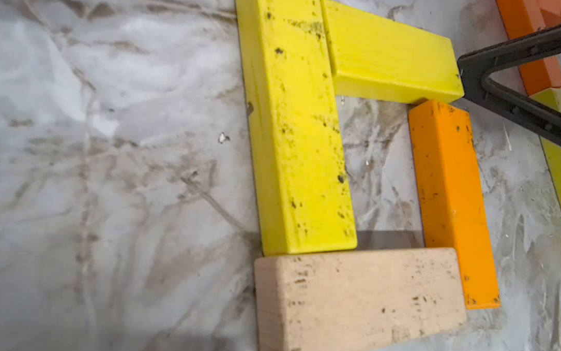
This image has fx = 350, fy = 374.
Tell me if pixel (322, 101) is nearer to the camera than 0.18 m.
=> Yes.
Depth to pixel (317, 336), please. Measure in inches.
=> Pixel (317, 336) sits about 3.9 in away.
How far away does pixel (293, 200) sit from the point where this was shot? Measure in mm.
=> It's about 106 mm away.
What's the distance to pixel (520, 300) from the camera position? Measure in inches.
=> Approximately 8.0 in.
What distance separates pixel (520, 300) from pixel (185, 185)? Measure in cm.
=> Around 19.8 cm.
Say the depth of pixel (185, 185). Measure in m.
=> About 0.101 m.
